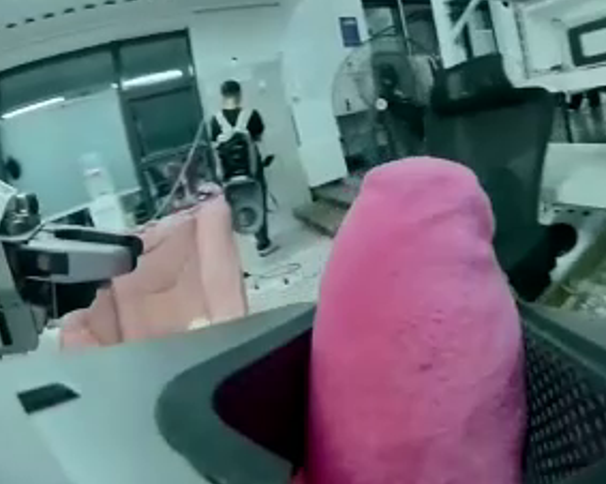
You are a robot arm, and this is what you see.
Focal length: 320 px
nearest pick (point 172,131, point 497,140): Point 497,140
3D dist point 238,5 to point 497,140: 3.89 m
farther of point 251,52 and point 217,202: Point 251,52
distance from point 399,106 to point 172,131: 3.22 m
